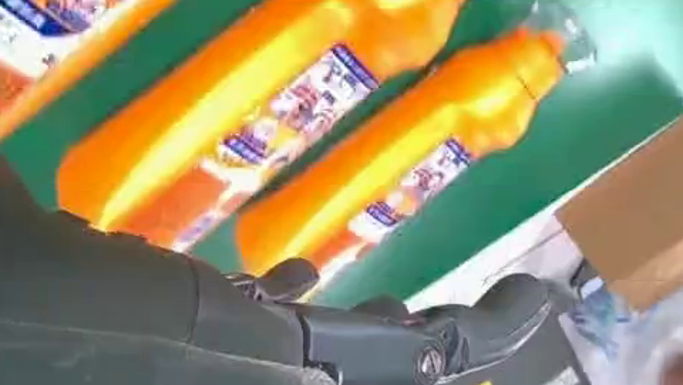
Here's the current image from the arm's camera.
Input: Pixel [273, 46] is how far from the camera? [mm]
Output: about 310 mm
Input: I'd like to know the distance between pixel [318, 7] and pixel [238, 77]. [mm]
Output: about 54 mm
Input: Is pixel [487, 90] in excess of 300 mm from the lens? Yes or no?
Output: yes
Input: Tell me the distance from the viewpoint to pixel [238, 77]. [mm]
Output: about 315 mm
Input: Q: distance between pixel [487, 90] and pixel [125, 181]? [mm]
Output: about 235 mm
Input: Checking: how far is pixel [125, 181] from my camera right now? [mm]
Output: about 332 mm
